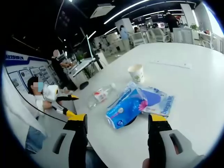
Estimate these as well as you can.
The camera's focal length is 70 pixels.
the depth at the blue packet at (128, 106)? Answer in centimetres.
Around 23.5 centimetres
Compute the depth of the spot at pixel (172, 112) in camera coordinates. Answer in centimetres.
Around 17.8 centimetres
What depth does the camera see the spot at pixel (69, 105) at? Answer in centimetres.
Around 43.4 centimetres
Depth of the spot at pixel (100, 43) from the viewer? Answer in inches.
Around 180.6 inches
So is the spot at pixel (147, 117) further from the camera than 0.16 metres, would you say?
Yes
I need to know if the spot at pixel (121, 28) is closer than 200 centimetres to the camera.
No
